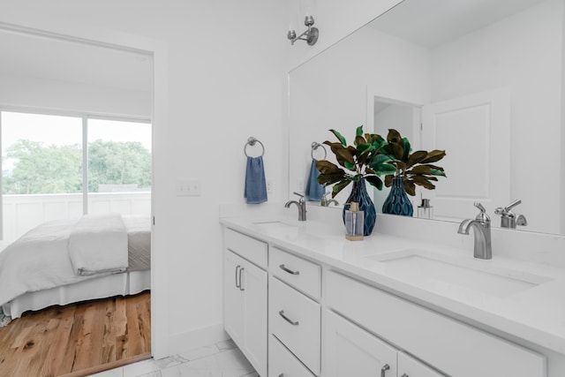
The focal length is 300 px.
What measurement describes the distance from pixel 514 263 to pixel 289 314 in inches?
33.3

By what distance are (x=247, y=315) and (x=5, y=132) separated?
473 centimetres

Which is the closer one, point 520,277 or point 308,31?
point 520,277

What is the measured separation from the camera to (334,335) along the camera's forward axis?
1.04m

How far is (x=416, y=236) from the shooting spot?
1376mm

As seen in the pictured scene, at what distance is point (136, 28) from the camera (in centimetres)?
185

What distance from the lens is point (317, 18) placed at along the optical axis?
6.70 feet

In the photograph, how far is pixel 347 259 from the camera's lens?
1.01 meters

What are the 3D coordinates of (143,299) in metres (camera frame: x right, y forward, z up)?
(-1.34, 2.94, -1.07)

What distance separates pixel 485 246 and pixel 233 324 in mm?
1486

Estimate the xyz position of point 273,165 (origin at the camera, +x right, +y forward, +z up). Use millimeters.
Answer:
(-71, 2324, 175)

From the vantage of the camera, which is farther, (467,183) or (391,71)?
(391,71)

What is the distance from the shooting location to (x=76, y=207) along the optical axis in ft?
15.5

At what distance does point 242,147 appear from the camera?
2184mm

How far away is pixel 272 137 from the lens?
2316 mm

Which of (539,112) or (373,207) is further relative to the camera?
(373,207)

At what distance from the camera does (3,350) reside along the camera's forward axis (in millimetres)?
2020

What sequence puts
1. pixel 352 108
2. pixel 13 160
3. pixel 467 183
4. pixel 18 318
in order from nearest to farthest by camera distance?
pixel 467 183 → pixel 352 108 → pixel 18 318 → pixel 13 160

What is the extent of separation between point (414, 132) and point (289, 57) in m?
1.32

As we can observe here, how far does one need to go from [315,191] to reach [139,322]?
70.1 inches

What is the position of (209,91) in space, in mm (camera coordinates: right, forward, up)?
(-493, 2066, 658)

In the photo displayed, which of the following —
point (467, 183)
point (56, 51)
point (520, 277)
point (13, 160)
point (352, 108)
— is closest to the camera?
point (520, 277)

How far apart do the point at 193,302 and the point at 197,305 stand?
36 mm
